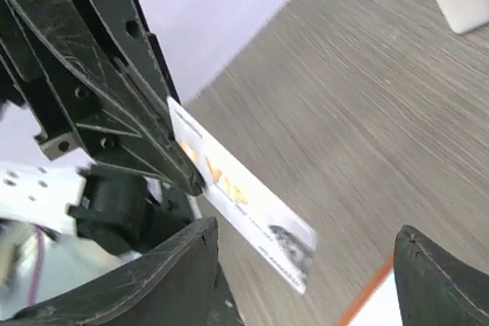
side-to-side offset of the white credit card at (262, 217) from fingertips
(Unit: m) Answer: Left: 0.017 m
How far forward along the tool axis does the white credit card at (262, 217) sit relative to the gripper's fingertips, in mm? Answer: 19 mm
